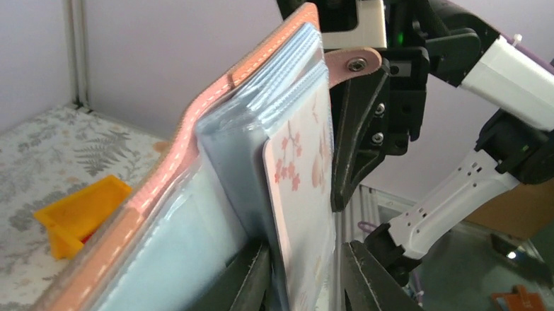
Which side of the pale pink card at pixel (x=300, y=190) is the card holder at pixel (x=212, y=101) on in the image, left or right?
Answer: left
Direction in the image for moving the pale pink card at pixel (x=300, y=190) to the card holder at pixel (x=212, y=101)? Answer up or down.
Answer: up
